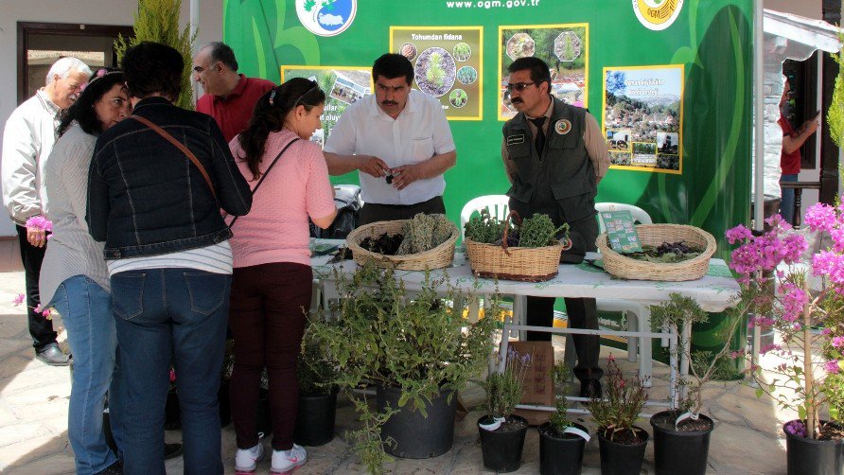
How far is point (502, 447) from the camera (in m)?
3.51
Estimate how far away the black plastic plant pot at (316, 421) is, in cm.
376.4
